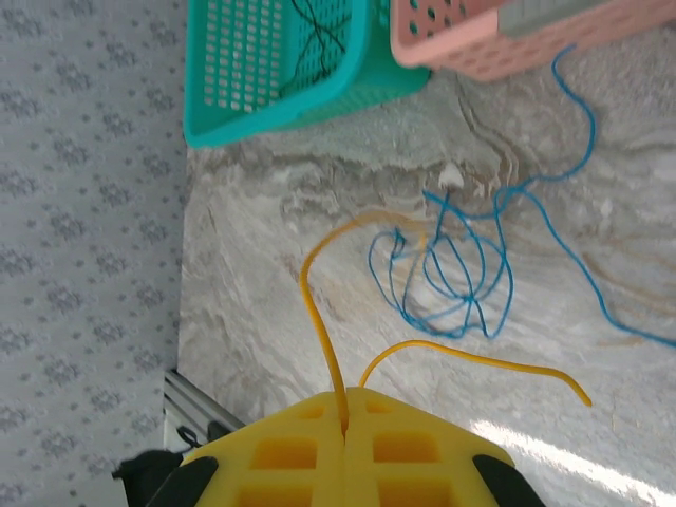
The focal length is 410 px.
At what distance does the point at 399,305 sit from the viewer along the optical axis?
0.332 meters

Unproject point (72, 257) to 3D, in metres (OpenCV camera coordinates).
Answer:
(-0.423, 0.005, 0.647)

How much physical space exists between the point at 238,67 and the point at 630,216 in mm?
380

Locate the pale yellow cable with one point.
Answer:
(313,308)

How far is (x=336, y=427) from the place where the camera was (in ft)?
0.238

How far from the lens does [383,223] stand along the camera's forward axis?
0.348 m

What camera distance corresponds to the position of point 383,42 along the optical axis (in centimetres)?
24.8

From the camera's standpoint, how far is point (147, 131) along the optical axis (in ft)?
2.329

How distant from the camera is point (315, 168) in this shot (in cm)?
42.2

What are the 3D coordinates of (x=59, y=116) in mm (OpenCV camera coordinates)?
(-429, -211, 626)

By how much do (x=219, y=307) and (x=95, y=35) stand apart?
483 mm

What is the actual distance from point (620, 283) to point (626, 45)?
0.415 ft

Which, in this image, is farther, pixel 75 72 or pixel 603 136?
pixel 75 72

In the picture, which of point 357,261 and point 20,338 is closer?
point 357,261

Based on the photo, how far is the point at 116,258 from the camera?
0.690 meters

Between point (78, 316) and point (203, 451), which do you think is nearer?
point (203, 451)

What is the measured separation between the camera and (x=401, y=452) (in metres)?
0.072

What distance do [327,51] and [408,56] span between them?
0.208 m
